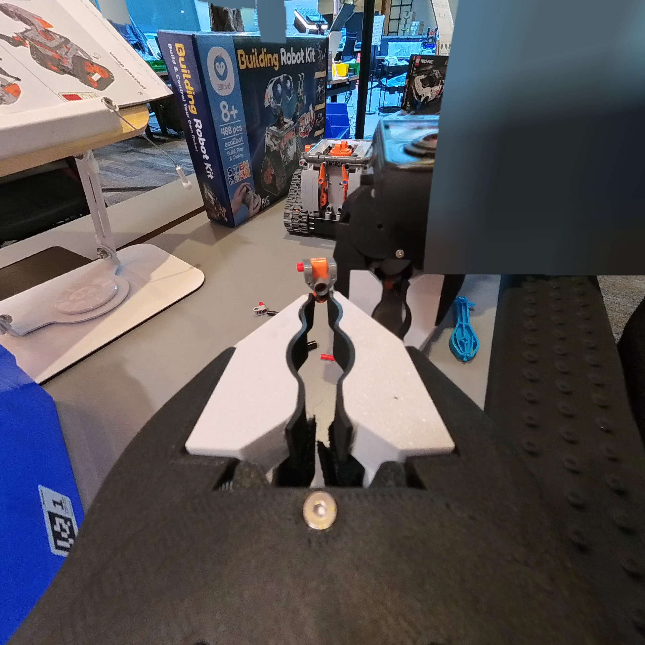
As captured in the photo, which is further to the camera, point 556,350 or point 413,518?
point 556,350

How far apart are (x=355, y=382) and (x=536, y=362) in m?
0.238

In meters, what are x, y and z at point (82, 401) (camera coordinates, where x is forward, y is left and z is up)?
(0.236, 0.209, -0.069)

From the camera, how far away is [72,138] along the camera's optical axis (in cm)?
23.5

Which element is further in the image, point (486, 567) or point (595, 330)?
point (595, 330)

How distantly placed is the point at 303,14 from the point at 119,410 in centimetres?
355.4

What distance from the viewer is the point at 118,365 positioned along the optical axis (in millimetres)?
262

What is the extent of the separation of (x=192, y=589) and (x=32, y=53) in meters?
0.408

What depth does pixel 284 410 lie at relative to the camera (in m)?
0.072

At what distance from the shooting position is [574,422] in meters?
0.200

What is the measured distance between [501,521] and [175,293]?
36.1 centimetres

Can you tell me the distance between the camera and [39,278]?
0.359 m

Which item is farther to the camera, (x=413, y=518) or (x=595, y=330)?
(x=595, y=330)

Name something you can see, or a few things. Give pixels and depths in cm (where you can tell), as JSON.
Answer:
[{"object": "black pin", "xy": [311, 345]}, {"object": "black studded mat", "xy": [558, 384], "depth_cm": 22.2}, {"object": "kit box", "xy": [244, 122], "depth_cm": 39.2}, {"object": "red pin", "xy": [327, 356]}, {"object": "grey table", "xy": [209, 314], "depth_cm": 31.2}, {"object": "booklet stand", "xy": [97, 279], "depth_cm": 33.9}]

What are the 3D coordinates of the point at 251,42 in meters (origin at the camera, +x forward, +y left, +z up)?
(0.354, 0.093, 0.367)

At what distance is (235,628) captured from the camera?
3.7 cm

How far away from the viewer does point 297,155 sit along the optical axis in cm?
53.0

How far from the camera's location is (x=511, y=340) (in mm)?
259
